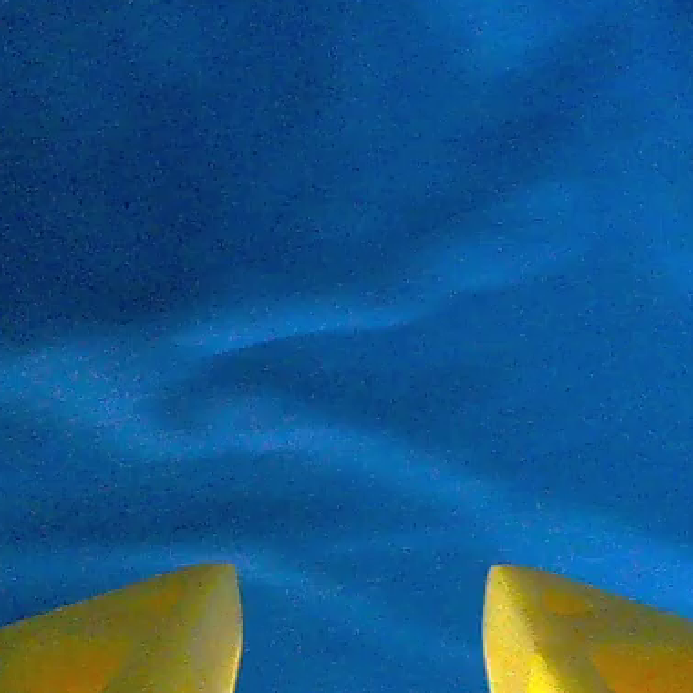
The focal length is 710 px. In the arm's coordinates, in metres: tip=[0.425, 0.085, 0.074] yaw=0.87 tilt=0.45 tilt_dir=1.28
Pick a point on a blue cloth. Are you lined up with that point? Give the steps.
Blue cloth: at (365, 254)
Spot straight below the gripper: (244, 428)
Error right in the image: about 0.027 m
Error up in the image: about 0.035 m
Image right, in the arm's axes = (cos(yaw), sin(yaw)) = (cos(0.87), sin(0.87)) = (0.645, 0.764)
Image up, in the arm's axes = (-sin(yaw), cos(yaw)) = (-0.764, 0.645)
Move = error right * image right + error up * image up = 0.027 * (0.645, 0.764) + 0.035 * (-0.764, 0.645) = (-0.009, 0.043) m
New position = tip + move = (0.425, 0.085) + (-0.009, 0.043) = (0.416, 0.128) m
Length of the move = sqrt((-0.009)^2 + 0.043^2) = 0.044 m
Lined up (within 0.02 m)? 0.044 >= 0.02, so no
